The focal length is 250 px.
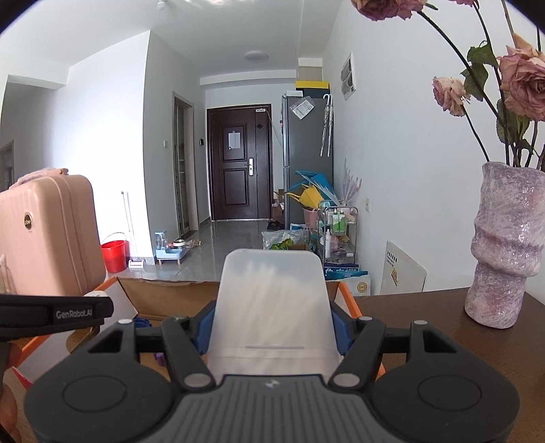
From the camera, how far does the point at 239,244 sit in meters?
3.307

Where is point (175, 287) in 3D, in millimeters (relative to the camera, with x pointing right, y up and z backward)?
(-133, -56, -324)

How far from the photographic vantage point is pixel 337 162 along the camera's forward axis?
2.437 meters

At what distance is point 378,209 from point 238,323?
4.761 ft

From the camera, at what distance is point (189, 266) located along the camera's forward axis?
102.68 inches

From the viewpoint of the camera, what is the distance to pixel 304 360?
4.00 inches

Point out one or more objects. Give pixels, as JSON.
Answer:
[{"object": "black strap", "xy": [56, 314]}]

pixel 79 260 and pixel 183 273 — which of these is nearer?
pixel 79 260

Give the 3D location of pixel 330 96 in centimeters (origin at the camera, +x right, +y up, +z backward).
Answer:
(63.2, 166.8, -243.0)

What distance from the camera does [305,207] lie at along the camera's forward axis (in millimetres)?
2556

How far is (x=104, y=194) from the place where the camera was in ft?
7.713

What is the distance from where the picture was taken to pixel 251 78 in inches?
142.51

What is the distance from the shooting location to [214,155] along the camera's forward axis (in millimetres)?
4333

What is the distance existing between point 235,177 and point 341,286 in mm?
4410

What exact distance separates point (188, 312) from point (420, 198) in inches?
37.74

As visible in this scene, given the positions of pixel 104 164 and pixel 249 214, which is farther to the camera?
pixel 249 214

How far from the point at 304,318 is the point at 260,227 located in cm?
403.1

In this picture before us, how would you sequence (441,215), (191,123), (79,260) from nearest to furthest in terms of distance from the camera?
1. (79,260)
2. (441,215)
3. (191,123)
